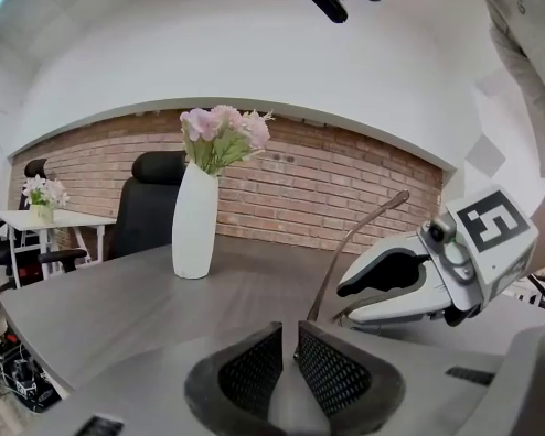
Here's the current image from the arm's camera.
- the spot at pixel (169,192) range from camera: 30.0 inches
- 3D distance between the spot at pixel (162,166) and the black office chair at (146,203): 7.7 inches
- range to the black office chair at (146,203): 29.4 inches
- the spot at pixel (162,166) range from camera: 29.6 inches
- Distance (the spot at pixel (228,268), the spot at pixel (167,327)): 8.8 inches
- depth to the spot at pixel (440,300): 3.7 inches
